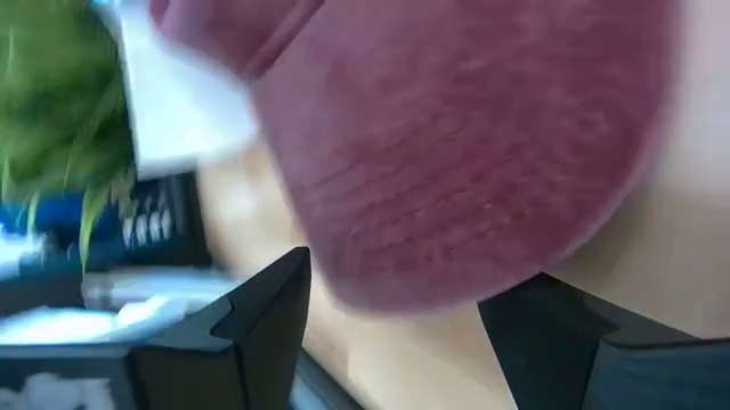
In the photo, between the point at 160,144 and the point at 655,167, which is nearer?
the point at 655,167

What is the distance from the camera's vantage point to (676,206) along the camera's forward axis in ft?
0.241

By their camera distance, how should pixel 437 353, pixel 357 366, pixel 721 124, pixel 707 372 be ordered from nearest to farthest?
pixel 707 372, pixel 721 124, pixel 437 353, pixel 357 366

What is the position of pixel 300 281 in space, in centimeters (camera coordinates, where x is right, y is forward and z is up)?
(-1.6, 9.0, -1.8)

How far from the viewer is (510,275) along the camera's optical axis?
8.4cm

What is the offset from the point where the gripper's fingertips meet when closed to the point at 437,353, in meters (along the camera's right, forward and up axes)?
(0.018, 0.033, -0.038)

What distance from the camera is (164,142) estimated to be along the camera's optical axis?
172 mm

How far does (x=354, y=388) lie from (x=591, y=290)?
151 mm

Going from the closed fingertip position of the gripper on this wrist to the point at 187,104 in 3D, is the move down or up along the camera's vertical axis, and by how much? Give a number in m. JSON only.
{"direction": "up", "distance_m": 0.065}

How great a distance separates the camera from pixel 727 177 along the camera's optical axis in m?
0.067

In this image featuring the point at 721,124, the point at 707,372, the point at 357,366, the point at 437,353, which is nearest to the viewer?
the point at 707,372

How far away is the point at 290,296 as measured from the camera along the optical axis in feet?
0.270

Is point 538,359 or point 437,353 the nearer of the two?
point 538,359

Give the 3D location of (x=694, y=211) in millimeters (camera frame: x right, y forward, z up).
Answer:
(64, 71, -1)

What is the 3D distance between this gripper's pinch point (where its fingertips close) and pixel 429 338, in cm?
5.1

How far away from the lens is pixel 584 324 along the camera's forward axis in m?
0.062

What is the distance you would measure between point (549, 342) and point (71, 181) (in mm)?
189

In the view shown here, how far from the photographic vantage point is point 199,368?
0.152ft

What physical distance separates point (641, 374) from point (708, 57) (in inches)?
2.29

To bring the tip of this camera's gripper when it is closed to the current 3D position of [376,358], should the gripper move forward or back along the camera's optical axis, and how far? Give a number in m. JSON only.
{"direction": "forward", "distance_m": 0.070}

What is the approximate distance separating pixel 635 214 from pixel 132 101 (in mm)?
179

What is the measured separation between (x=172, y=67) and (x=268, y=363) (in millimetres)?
140

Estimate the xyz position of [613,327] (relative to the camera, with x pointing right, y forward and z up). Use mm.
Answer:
(41, 61, -20)

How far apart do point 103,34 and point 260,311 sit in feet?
0.513

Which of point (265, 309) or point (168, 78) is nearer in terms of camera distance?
point (265, 309)

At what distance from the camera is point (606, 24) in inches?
2.80

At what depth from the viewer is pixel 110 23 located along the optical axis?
0.156 m
